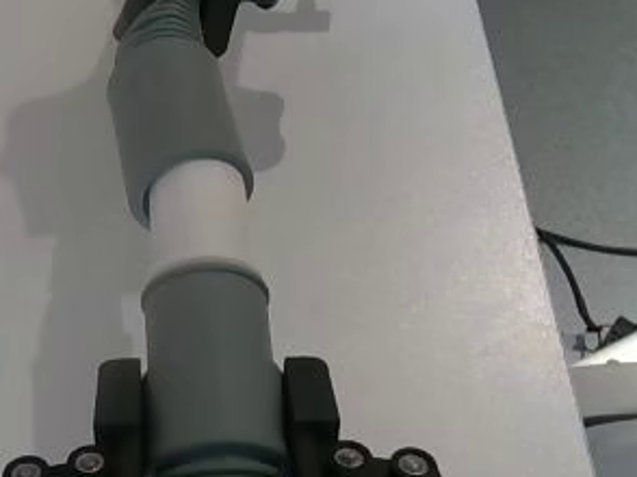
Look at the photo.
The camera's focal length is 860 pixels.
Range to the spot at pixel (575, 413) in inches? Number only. 11.1
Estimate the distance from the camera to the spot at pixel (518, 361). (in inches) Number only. 11.4
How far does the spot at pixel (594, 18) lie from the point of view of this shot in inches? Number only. 61.1
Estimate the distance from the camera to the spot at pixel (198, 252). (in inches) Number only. 7.0
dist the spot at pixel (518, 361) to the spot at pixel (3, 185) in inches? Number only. 7.4
